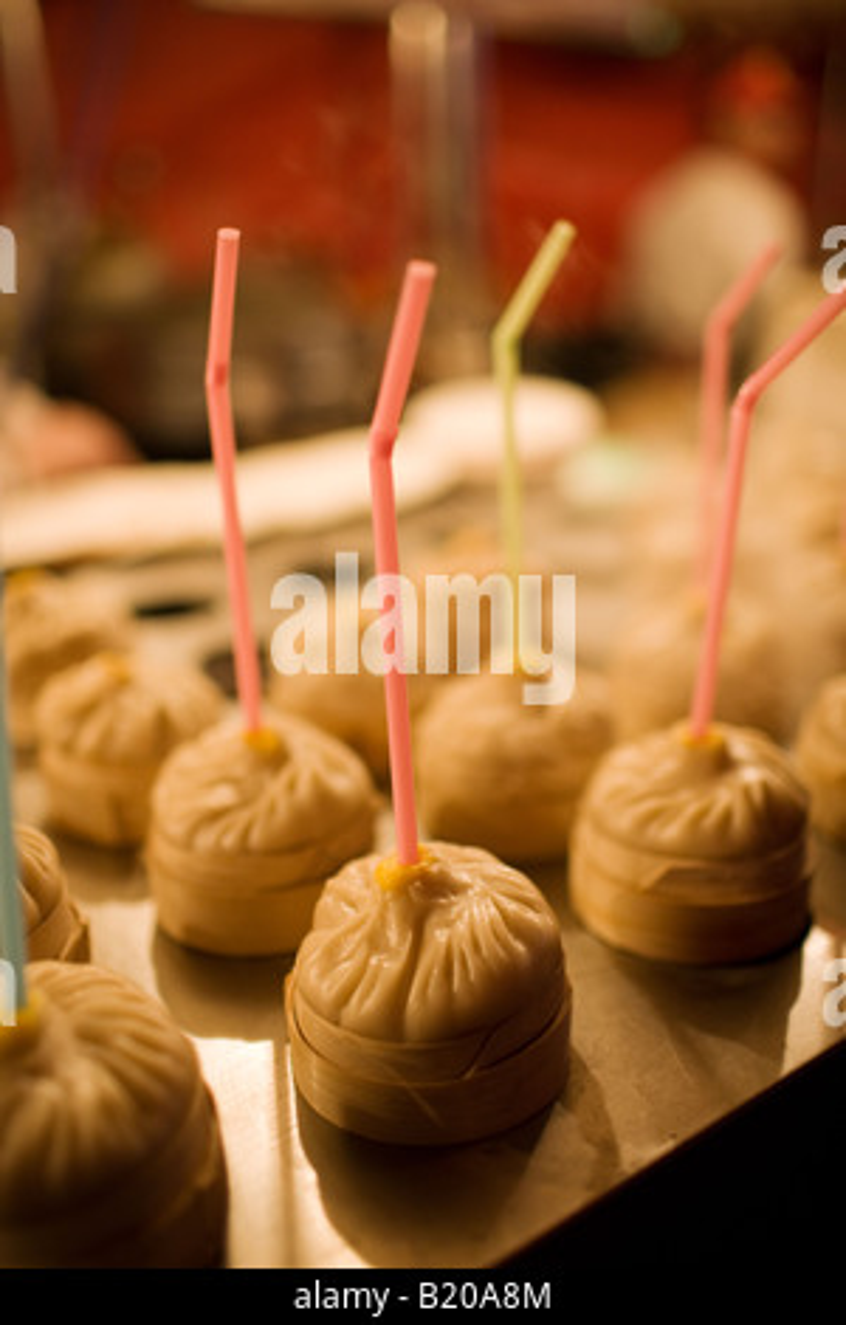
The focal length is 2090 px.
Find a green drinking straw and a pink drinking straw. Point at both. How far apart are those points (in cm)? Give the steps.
Green drinking straw: at (511, 376), depth ≈ 79.2 cm
Pink drinking straw: at (387, 534), depth ≈ 64.1 cm
Gap in the image plane ≈ 8.2 cm
Depth gap = 79.2 - 64.1 = 15.1 cm
Distance = √(gap in the image plane² + depth gap²) = √(8.2² + 15.1²) = 17.2 cm
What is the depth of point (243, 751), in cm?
80.0
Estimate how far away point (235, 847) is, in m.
0.776
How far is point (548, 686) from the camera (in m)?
0.869
